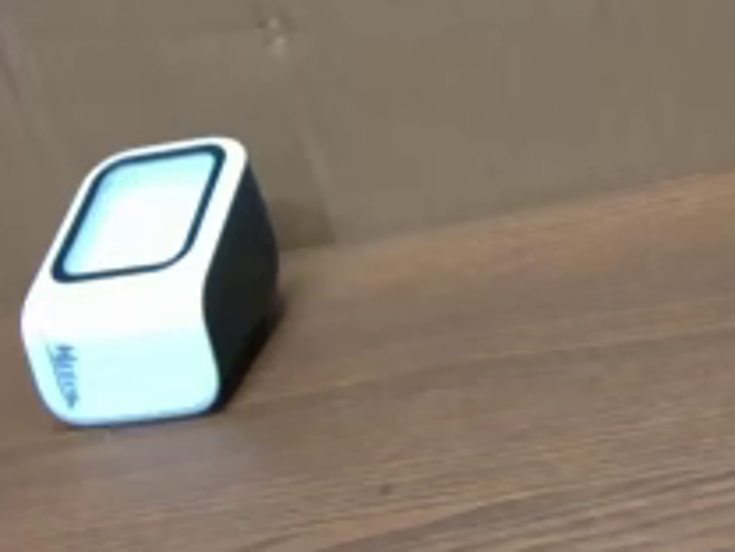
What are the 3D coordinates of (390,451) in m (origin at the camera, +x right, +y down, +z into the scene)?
(0.011, 0.070, 0.469)

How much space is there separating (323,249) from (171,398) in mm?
162

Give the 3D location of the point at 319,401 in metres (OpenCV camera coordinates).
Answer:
(-0.018, 0.055, 0.520)

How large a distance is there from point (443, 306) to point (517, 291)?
1.48 inches

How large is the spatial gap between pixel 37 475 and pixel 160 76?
0.753 ft

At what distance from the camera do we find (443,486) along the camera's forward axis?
438 mm

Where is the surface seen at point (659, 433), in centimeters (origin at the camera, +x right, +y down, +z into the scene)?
(11.0, 5.9, 42.4)

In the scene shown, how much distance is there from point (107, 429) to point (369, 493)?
159 mm

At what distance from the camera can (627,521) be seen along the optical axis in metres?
0.386

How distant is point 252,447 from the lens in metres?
0.504

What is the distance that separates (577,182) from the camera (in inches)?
24.80

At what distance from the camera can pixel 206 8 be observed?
24.81 inches

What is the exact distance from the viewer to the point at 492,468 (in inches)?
17.21

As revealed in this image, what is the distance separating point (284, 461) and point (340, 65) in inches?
9.32

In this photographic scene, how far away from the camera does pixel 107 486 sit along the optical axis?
0.511 m

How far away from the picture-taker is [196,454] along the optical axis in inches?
20.16

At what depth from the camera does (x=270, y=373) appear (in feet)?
1.829
